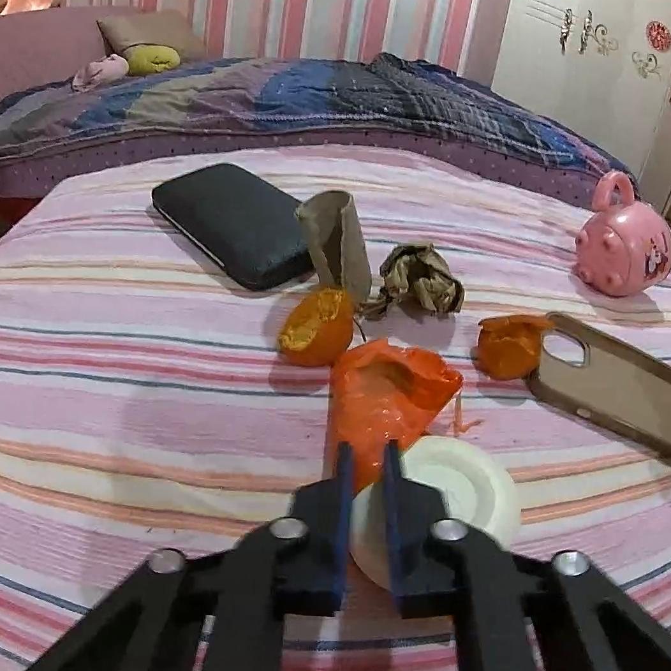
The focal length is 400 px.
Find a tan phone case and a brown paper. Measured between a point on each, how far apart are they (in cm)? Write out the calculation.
Tan phone case: pixel (620, 390), depth ≈ 20.0 cm
Brown paper: pixel (330, 221), depth ≈ 19.1 cm
Difference in the image plane ≈ 19.2 cm
Depth difference = 20.0 - 19.1 = 0.9 cm
Distance = √(difference in the image plane² + depth difference²) = √(19.2² + 0.9²) = 19.2 cm
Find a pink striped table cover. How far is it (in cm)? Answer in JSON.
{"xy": [99, 402], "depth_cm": 14.7}
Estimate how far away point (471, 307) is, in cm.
23.4
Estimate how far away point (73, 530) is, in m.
0.106
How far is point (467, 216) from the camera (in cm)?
30.9
